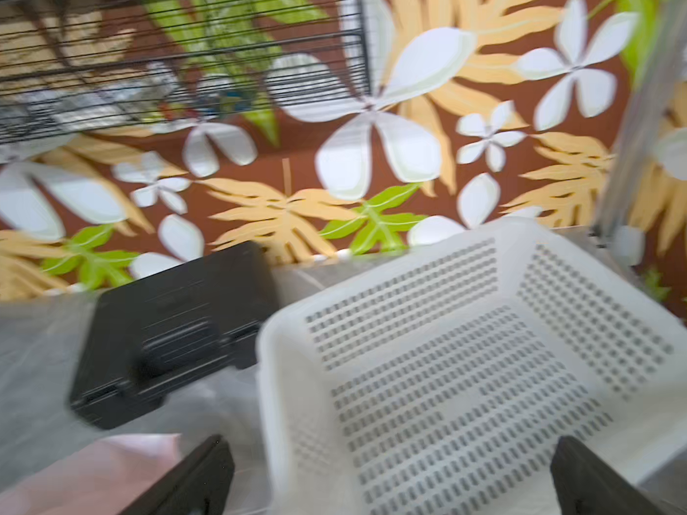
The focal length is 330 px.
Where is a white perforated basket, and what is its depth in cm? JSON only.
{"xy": [480, 380], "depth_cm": 37.9}
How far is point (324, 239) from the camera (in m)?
0.580
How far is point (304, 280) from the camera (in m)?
0.545
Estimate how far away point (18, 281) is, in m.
0.597
